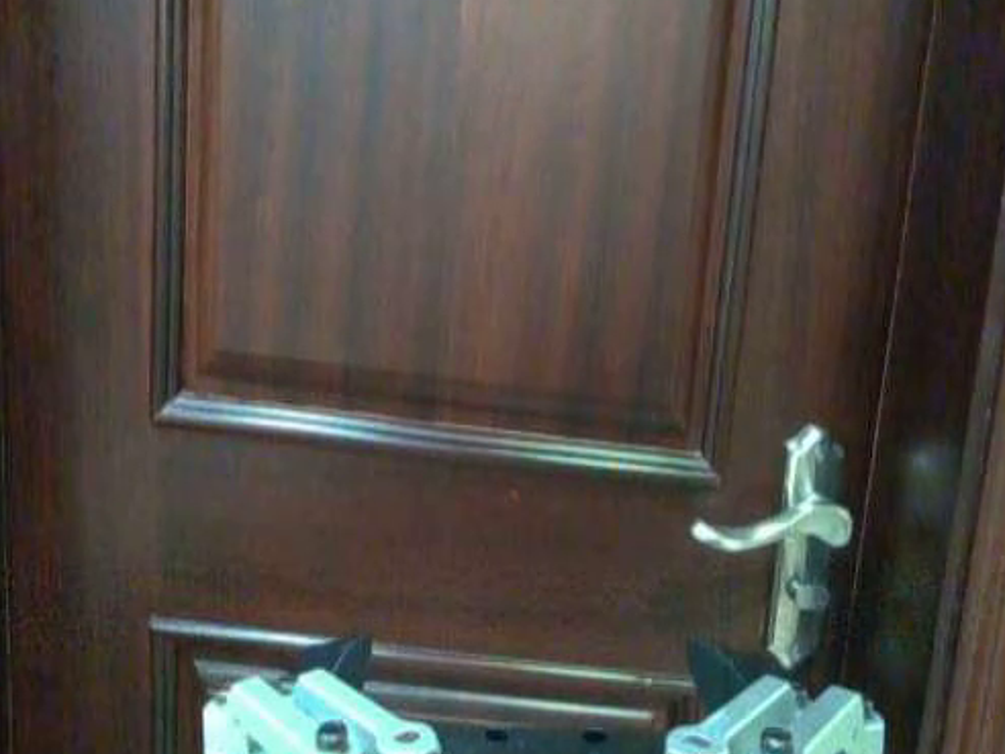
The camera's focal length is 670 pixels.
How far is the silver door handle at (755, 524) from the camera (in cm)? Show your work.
Real span ≈ 11.7 cm
Endpoints: (691, 529), (850, 519)
Span in the image = √((850 − 691)² + (529 − 519)²) = 159 px
Depth = focal length × real span ÷ span in the image = 670 × 11.7 ÷ 159 = 49.3 cm
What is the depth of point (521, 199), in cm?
50.7
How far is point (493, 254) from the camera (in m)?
0.51
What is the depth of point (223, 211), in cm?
50.8
